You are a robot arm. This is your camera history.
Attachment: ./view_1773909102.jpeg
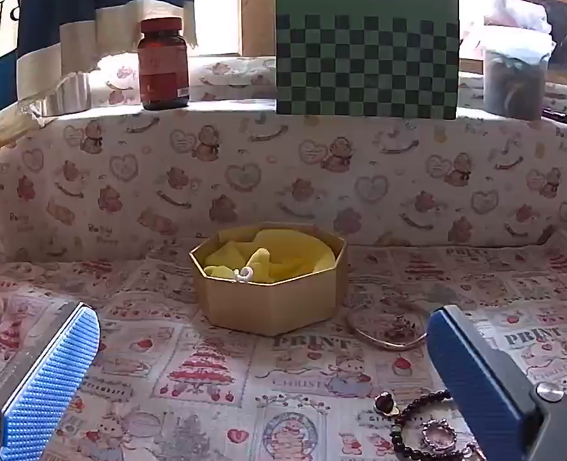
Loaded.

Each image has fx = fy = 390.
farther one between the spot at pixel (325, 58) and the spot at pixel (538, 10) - The spot at pixel (538, 10).
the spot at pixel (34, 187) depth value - 16.3 inches.
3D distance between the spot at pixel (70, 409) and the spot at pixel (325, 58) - 13.3 inches.
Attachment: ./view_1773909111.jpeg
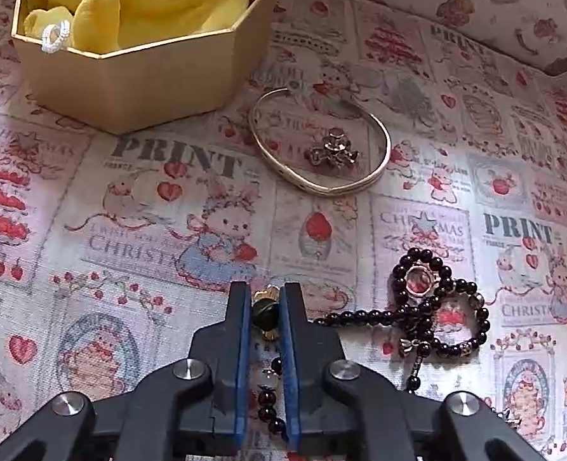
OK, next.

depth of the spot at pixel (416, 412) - 2.8 inches.
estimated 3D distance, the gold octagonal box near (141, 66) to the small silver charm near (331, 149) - 3.6 inches.
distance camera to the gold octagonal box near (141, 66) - 4.9 inches.
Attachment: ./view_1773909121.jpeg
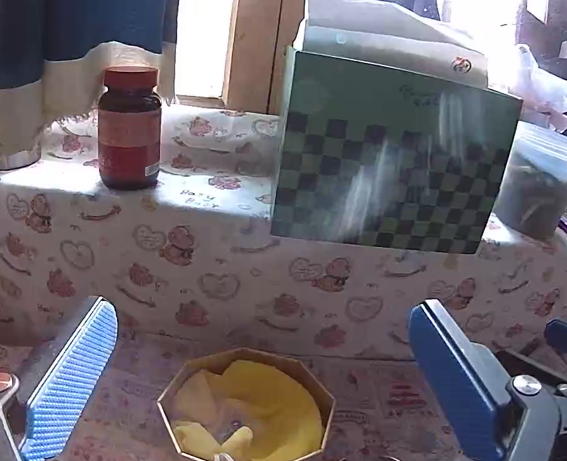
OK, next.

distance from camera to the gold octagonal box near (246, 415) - 11.0 inches.
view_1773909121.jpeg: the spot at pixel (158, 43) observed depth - 11.5 inches.
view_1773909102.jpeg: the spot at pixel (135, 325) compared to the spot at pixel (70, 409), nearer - The spot at pixel (70, 409).
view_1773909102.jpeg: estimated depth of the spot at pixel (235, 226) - 16.6 inches.
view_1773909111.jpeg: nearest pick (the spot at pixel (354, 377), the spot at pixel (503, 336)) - The spot at pixel (354, 377).
